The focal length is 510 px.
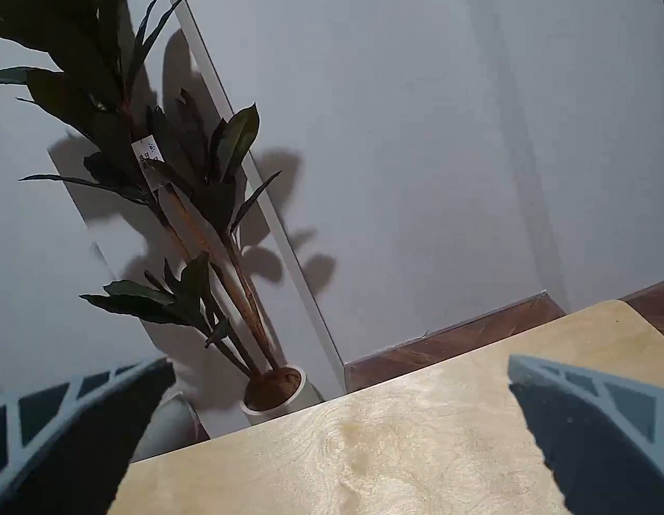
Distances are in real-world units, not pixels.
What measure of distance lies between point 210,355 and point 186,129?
73.9cm

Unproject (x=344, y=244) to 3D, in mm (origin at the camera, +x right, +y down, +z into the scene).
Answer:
(40, -41, 1729)

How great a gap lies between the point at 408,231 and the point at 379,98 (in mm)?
455

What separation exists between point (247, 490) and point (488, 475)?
23.0 centimetres

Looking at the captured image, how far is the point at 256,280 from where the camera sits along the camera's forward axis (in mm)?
1548

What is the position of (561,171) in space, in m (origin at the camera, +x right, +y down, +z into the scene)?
(0.678, -0.251, 1.456)

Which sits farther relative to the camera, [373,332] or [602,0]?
[373,332]

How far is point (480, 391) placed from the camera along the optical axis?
49.5cm

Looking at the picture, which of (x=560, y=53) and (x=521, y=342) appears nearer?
(x=521, y=342)

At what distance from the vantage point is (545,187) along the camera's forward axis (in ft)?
4.839

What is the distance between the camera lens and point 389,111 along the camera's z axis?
61.17 inches

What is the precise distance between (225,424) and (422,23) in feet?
4.749

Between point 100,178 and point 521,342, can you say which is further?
point 100,178

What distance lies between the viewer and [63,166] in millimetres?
1394

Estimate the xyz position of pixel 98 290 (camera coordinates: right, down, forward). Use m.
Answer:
(-0.801, 0.119, 1.733)

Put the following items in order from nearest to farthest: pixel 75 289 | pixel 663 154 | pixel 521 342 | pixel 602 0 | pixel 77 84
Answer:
pixel 521 342, pixel 77 84, pixel 602 0, pixel 663 154, pixel 75 289

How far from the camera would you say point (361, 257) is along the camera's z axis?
175.0cm

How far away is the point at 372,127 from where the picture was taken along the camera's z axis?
1.574m

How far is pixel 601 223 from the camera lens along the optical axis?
1.525m

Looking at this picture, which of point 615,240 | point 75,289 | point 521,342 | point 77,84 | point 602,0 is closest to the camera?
point 521,342

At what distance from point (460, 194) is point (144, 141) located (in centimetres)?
99.6

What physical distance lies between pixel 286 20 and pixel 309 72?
0.541 ft

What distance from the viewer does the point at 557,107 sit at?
4.537 feet
